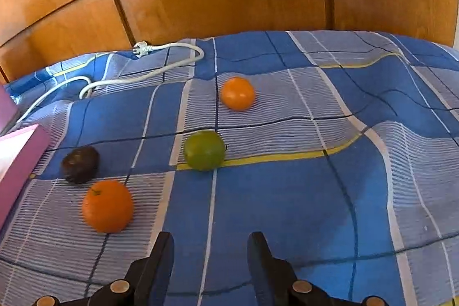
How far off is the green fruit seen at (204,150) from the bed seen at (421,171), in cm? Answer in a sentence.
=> Measured point to point, the bed seen at (421,171) and the green fruit seen at (204,150) are 18.0 cm apart.
